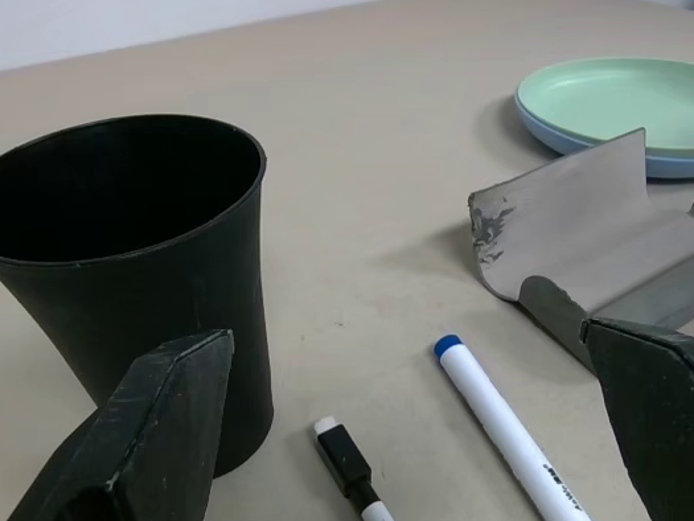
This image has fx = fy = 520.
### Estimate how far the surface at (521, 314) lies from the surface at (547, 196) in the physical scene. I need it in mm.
~83 millimetres.

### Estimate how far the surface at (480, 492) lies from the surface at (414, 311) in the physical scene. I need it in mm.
~97 millimetres.

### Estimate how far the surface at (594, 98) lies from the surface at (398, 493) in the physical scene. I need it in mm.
~393 millimetres.

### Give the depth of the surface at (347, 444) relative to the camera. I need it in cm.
~19.6 centimetres.

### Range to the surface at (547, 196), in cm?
~30.5 centimetres.

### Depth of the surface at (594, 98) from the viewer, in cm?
~44.7 centimetres.

